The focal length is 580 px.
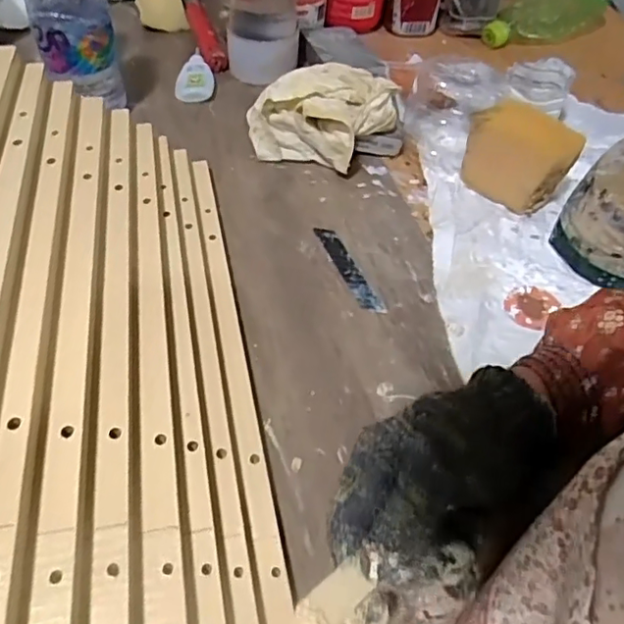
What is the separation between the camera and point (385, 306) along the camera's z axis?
459 mm

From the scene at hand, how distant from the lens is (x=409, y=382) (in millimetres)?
422

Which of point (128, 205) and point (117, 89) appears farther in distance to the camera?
point (117, 89)

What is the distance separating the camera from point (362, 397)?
413 millimetres

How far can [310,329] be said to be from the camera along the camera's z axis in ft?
1.44

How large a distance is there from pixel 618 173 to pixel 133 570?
1.478 feet

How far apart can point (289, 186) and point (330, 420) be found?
0.778ft

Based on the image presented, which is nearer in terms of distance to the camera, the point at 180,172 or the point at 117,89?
the point at 180,172

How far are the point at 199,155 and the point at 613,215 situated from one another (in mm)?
363

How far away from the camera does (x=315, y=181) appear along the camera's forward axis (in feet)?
1.79

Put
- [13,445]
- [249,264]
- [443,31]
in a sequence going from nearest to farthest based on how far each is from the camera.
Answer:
[13,445]
[249,264]
[443,31]

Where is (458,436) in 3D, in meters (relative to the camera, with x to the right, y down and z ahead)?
(0.070, 0.058, 0.286)

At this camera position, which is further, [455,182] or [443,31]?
[443,31]

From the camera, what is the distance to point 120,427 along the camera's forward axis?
304mm

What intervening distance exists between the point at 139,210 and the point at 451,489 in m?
0.28

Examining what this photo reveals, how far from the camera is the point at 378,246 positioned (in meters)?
0.50

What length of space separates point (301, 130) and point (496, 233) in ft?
0.66

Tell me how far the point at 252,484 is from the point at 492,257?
0.917ft

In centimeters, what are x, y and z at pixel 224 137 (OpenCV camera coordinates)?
(-8.9, -17.7, 56.5)

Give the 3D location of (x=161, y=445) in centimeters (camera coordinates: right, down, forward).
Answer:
(-8.1, 7.0, 31.5)

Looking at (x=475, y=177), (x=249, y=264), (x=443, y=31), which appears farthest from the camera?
(x=443, y=31)

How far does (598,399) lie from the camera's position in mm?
320

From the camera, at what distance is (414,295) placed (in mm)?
468
